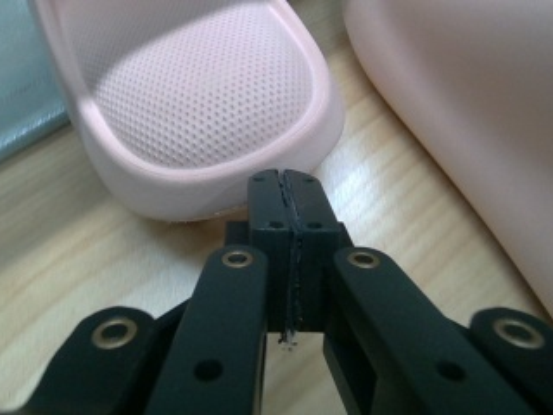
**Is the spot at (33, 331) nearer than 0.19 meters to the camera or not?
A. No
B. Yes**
B.

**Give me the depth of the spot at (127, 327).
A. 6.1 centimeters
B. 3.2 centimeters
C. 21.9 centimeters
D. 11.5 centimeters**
A.

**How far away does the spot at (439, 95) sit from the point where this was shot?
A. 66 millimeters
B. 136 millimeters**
B.

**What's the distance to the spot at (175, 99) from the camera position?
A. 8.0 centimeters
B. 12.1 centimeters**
B.

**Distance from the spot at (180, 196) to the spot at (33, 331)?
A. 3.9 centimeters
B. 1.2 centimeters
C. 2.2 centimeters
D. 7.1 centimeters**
D.

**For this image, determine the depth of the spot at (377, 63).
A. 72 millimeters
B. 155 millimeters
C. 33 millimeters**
B.

